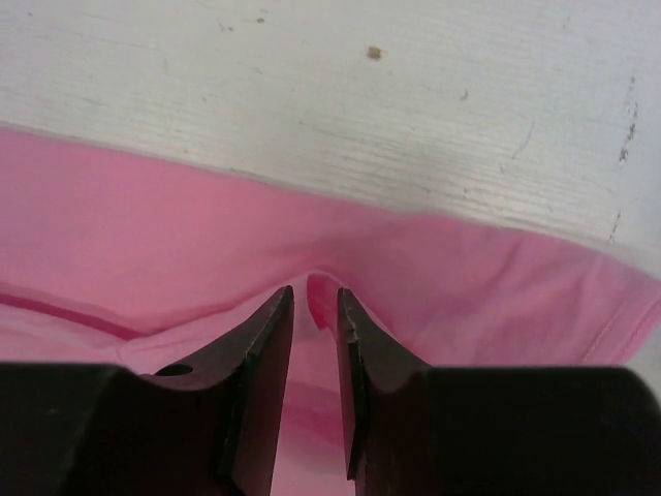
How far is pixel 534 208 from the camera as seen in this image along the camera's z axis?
0.175 m

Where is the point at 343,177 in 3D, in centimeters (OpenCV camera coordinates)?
(0.6, -3.6, 19.0)

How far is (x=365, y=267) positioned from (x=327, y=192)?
0.039m

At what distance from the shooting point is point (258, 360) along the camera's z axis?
0.290 feet

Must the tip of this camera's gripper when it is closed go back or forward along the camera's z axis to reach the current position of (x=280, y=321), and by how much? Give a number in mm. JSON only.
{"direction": "back", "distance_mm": 22}

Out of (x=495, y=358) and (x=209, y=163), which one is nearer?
(x=495, y=358)

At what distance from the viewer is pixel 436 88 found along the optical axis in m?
0.176

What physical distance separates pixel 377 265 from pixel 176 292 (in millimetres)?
109

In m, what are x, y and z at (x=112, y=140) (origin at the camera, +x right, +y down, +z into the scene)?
(-0.114, -0.060, 0.210)

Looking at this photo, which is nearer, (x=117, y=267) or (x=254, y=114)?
(x=254, y=114)

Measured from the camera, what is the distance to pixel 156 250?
0.702 ft

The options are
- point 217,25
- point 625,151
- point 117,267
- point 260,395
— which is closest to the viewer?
point 260,395

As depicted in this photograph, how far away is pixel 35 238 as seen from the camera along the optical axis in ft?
0.746

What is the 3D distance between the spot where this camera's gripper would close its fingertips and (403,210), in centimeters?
6.6

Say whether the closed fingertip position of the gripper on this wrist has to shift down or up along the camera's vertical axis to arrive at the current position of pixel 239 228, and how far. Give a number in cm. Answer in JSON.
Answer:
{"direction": "up", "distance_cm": 2.9}

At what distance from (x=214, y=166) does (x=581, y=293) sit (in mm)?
176

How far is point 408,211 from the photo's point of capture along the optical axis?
186mm

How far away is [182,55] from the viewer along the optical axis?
19.6cm

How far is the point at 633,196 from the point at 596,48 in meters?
0.063

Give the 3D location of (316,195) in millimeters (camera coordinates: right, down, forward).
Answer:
(-7, -28, 193)

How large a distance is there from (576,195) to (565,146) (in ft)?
0.071

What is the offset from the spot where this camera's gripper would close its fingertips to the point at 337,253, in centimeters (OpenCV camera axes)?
(0.9, -1.7, 4.3)

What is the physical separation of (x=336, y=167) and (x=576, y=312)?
0.121 metres

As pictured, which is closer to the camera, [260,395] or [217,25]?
[260,395]

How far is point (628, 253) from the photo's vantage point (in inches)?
6.71

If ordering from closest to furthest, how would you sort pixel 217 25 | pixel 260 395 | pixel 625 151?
pixel 260 395
pixel 625 151
pixel 217 25

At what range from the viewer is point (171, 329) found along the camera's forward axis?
0.697 feet
